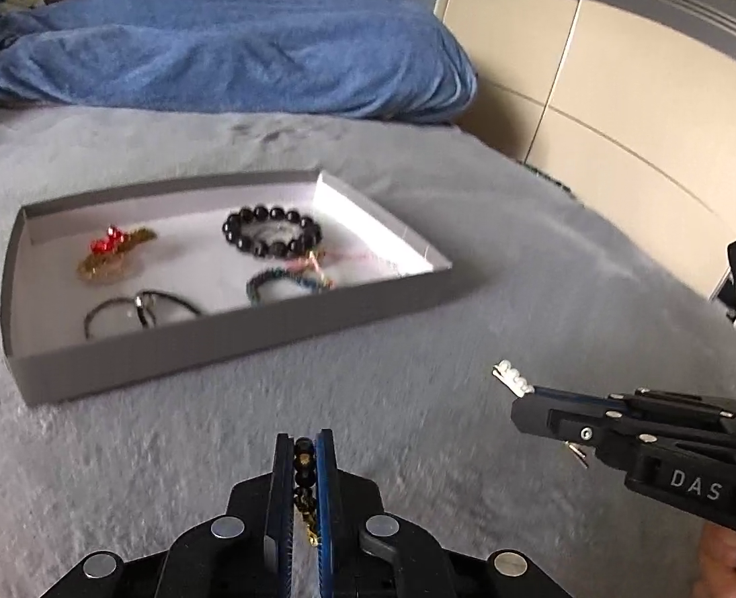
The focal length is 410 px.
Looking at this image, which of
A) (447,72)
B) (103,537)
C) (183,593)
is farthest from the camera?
(447,72)

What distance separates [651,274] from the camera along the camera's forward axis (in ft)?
1.96

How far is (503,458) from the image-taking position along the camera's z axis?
0.22 meters

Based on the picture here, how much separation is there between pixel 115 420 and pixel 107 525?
56 millimetres

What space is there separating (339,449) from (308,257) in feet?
0.54

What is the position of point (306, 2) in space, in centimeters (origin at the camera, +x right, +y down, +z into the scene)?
(-13.4, -85.3, 95.2)

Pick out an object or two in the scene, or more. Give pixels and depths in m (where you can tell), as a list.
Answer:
- dark garnet bead bracelet (303, 473)
- blue blanket (226, 53): 0.768 m
- blue-green bracelet (286, 285)
- grey tray (199, 352): 0.200 m
- wardrobe (642, 70)
- black cord (140, 310)

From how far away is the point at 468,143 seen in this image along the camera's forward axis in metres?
0.98

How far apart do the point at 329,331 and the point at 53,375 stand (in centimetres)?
16.3

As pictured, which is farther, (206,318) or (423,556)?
(206,318)

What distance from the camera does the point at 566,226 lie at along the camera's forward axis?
25.33 inches

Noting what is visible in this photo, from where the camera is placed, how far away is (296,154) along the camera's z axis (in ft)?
1.82

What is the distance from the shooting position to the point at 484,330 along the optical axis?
1.043ft

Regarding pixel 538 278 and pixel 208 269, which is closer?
pixel 208 269

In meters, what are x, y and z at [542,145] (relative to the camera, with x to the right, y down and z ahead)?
(0.699, -0.611, 1.455)

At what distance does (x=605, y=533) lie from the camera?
0.19m

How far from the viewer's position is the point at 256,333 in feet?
0.72

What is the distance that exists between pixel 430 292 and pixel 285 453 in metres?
0.22
